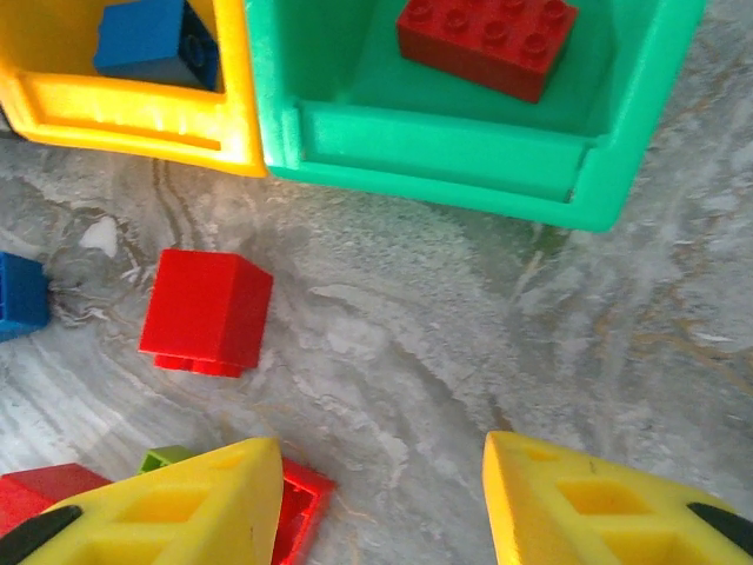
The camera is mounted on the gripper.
In the direction the fingers point, how far is the yellow bin at pixel (55, 100) ahead of the jaws? -> 12.9 centimeters
How far do the fingertips need to slide left or right to match up with the yellow bin at pixel (55, 100)? -> left 13.1 centimeters
gripper cam: up or down to line up with the yellow bin at pixel (55, 100)? -> up
